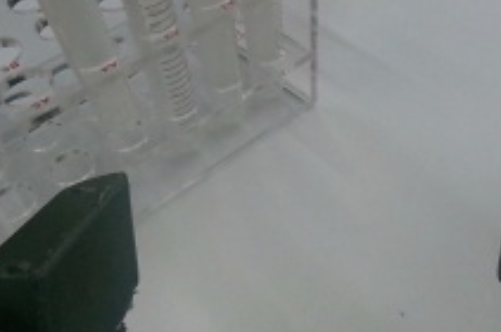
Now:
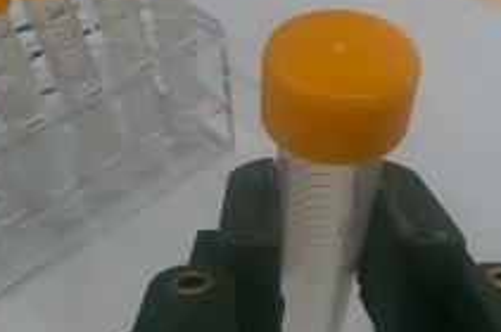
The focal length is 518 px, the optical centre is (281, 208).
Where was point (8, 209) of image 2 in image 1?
[76, 169]
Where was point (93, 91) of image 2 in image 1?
[171, 32]
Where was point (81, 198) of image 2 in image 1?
[153, 158]
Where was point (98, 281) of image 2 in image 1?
[172, 250]
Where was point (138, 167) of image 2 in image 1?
[213, 125]
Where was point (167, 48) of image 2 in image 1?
out of view
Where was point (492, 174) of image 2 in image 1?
out of view
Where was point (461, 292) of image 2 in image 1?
on the gripper
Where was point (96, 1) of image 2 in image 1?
out of view
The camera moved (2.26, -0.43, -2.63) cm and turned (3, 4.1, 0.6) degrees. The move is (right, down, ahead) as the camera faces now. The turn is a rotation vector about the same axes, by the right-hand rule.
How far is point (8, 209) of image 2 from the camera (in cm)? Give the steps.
In image 1: (76, 169)
Lens distortion: small
With the camera's turn undone = (76, 169) rotated by (-3, -4.1, -0.6) degrees = (32, 198)
Disparity in x = 32 - 8 = 24 px
Pixels from centre = 32 - 281 = -249 px
Depth = (focal length * move right - pixels from centre * move ahead) / disparity = (518 * 2.26 - (-249) * (-2.63)) / 24 = (1170.68 - 654.87) / 24 = 515.81 / 24 = 21.5 cm
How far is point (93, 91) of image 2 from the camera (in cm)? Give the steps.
In image 1: (171, 32)
Lens distortion: small
With the camera's turn undone = (171, 32) rotated by (-3, -4.1, -0.6) degrees = (132, 60)
Disparity in x = 132 - 93 = 39 px
Pixels from centre = 132 - 281 = -149 px
Depth = (focal length * move right - pixels from centre * move ahead) / disparity = (518 * 2.26 - (-149) * (-2.63)) / 39 = (1170.68 - 391.87) / 39 = 778.81 / 39 = 20.0 cm
